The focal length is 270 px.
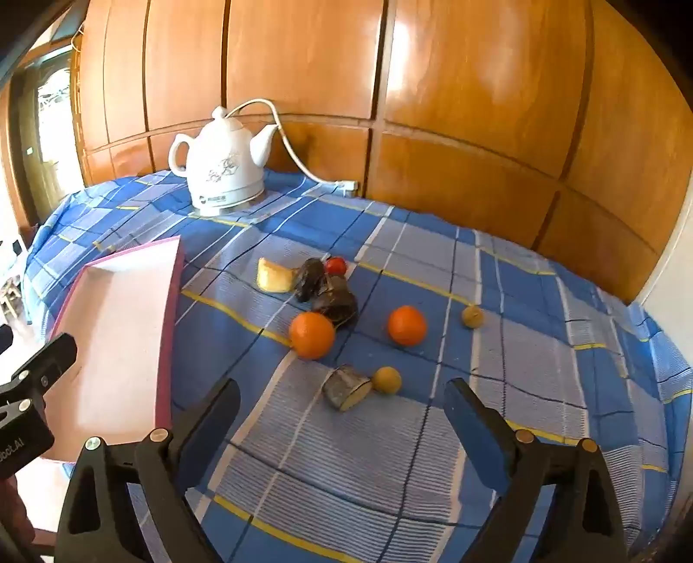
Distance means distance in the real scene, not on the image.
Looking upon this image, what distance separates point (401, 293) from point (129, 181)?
3.033ft

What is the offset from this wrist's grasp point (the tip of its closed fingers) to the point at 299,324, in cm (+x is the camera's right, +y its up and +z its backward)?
(-3.7, 1.8, -9.6)

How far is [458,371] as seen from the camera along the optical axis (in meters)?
0.242

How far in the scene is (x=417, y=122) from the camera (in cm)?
39.2

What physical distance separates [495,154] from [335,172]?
327 mm

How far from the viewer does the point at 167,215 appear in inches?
16.68

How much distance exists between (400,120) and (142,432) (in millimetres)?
579

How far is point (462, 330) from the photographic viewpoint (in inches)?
11.11

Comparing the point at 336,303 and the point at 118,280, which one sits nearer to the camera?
the point at 336,303

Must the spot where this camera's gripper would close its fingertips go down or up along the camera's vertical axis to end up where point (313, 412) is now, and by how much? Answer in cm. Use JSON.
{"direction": "down", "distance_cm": 5.2}

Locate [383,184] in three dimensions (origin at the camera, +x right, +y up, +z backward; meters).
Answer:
(0.087, 0.241, -0.501)

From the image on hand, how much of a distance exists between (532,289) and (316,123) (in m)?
0.511

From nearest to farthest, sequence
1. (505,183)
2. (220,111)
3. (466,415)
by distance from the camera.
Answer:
(466,415)
(220,111)
(505,183)

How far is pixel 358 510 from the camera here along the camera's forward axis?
0.144m

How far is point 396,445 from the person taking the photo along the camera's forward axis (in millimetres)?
185

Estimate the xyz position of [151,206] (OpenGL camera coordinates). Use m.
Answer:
(-0.403, 0.204, -0.434)

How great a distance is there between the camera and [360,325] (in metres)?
0.275

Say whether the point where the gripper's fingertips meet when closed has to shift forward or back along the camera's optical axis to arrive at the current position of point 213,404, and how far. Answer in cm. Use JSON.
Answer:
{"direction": "back", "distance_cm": 4.8}

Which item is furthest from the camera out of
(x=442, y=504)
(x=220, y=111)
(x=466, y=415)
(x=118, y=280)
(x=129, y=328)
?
(x=220, y=111)

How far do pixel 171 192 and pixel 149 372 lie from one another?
1.527ft

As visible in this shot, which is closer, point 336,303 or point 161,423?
point 161,423

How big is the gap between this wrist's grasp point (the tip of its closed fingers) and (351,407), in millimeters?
94

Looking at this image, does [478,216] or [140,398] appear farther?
[478,216]

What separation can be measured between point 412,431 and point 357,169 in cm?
48.6

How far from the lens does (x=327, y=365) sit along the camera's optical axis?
0.775ft

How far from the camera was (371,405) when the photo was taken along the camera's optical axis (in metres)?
0.211

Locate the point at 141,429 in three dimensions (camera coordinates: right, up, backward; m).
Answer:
(-0.169, -0.108, -0.160)
